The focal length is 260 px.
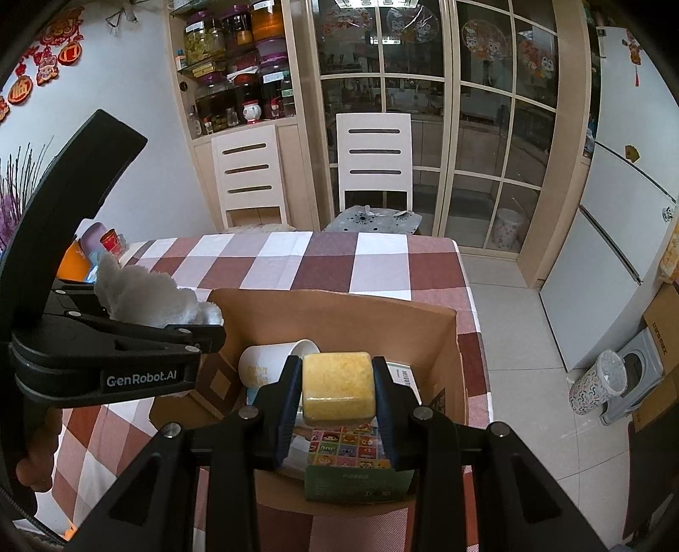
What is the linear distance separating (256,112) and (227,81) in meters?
0.27

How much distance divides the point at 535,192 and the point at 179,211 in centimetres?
205.6

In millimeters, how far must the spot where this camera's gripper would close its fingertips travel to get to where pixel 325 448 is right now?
86

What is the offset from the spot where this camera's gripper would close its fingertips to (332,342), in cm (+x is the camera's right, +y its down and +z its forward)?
(-0.4, 1.2, 13.0)

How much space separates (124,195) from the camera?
2.469 ft

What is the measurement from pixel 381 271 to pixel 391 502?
1.278ft

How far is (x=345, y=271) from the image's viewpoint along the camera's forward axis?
485 mm

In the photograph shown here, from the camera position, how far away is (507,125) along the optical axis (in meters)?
0.97

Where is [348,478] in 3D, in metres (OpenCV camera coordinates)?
(0.009, 0.127, 0.146)

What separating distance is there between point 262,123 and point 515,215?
1.58m

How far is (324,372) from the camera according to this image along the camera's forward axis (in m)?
0.11

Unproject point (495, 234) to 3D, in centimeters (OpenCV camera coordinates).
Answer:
(109.1, -40.1, 149.2)

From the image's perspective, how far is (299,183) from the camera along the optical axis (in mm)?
1185

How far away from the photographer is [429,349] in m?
0.23

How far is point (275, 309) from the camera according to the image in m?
0.24

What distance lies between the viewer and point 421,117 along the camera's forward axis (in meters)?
1.09

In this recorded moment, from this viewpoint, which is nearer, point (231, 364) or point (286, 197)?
point (231, 364)

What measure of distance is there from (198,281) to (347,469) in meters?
0.49

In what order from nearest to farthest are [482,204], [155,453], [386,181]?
1. [155,453]
2. [386,181]
3. [482,204]

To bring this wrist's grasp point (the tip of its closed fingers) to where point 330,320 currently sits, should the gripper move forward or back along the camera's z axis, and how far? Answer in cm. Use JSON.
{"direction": "forward", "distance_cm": 10.7}

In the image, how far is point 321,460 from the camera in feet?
0.50

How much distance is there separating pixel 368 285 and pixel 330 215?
3.612 ft

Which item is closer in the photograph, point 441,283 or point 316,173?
point 441,283

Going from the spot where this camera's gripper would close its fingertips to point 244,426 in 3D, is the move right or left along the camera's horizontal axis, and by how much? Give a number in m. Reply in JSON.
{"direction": "left", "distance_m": 0.029}

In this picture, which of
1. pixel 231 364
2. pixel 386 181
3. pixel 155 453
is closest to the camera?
pixel 155 453

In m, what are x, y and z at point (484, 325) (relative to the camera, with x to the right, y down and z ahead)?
(0.797, 0.171, 1.211)

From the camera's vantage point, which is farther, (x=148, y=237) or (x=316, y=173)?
(x=316, y=173)
